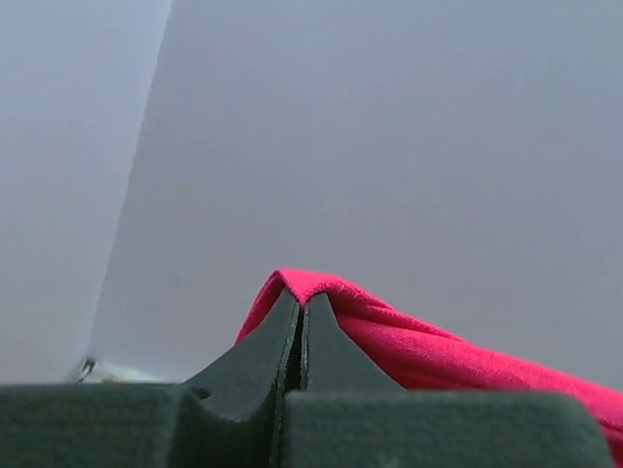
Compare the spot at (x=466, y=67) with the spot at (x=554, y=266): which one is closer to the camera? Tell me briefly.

The spot at (x=466, y=67) is nearer the lens.

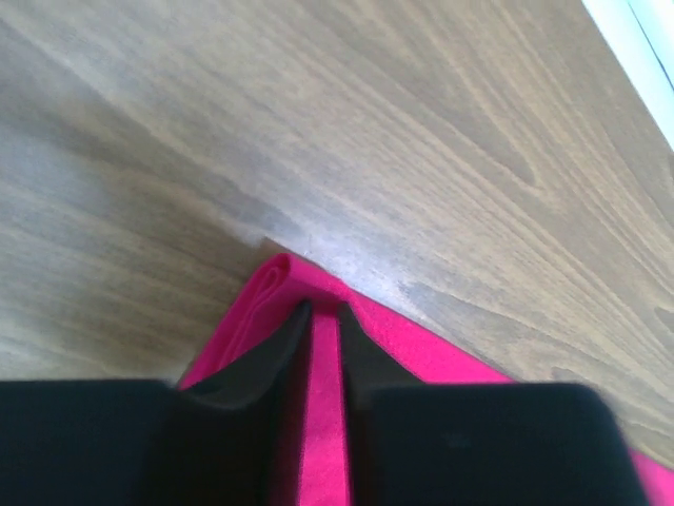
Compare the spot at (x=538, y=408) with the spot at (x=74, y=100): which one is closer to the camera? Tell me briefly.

The spot at (x=538, y=408) is nearer the lens.

